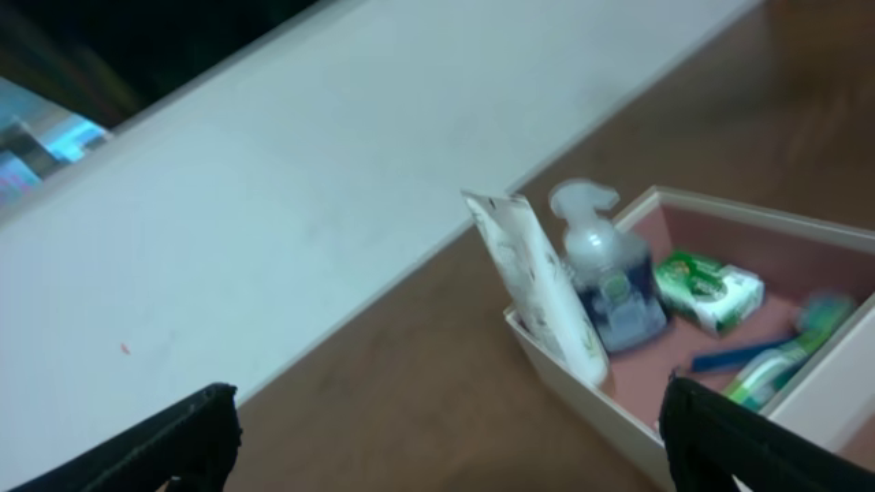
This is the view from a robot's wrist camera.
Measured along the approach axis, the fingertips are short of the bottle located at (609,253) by 0.237 m.
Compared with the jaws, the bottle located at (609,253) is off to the right.
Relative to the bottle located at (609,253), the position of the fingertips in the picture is lower.
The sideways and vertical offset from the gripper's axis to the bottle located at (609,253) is 0.130 m to the right and 0.084 m down.
